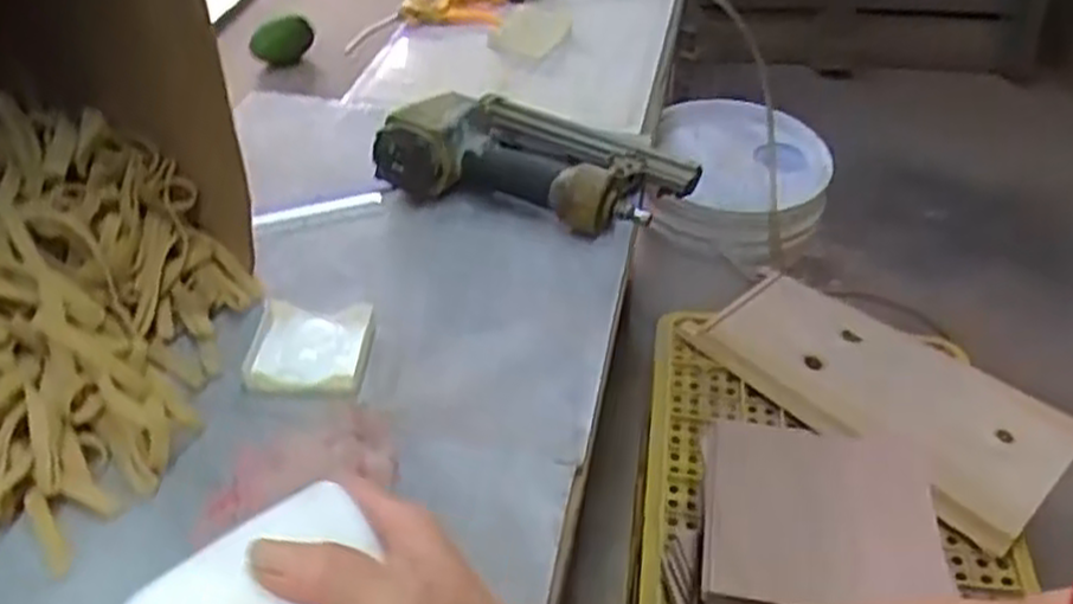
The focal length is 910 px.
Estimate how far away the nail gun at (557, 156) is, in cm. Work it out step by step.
Edge pixels: (382, 125), (692, 193)
Real size ≈ 27.2 cm
Apparent size = √((692 - 382)² + (193 - 125)²) = 317 px
Depth = focal length · real size / apparent size = 910 · 27.2 / 317 = 78.1 cm
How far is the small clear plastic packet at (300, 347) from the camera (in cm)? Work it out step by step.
Edge pixels: (250, 347), (371, 347)
Real size ≈ 8.3 cm
Apparent size = 371 - 250 = 121 px
Depth = focal length · real size / apparent size = 910 · 8.3 / 121 = 62.4 cm
